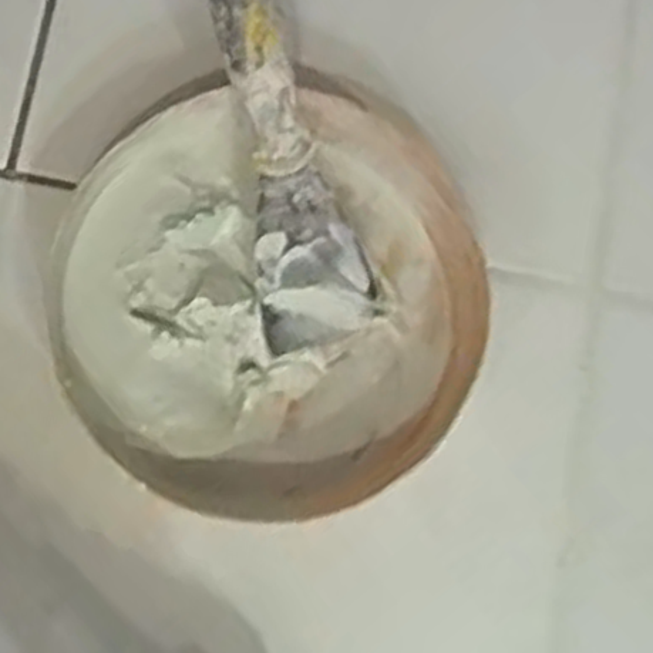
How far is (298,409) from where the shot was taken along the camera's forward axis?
511mm

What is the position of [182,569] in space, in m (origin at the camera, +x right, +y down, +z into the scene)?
(-0.068, 0.115, 0.494)

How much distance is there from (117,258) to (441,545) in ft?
0.690

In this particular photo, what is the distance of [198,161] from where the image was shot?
1.665ft

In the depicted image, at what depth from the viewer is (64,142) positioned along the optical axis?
51.5 centimetres

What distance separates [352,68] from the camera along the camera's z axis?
0.550 metres

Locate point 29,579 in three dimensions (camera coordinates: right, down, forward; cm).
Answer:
(-13.8, 11.8, 47.9)

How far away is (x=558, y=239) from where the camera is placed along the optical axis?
0.551 meters

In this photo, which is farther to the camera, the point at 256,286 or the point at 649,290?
the point at 649,290

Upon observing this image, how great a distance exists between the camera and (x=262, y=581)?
0.503m

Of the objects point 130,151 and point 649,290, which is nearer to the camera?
point 130,151

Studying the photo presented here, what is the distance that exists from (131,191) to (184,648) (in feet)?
0.706

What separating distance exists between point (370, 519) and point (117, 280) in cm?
17.0

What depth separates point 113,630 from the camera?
0.481 meters

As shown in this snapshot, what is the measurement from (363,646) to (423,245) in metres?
0.195

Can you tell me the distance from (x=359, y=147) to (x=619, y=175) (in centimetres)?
13.4

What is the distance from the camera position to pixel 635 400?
551 mm

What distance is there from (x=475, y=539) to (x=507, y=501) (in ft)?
0.081

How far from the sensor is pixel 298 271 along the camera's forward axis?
0.506m

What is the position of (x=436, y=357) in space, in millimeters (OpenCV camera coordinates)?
(53, 15, 533)
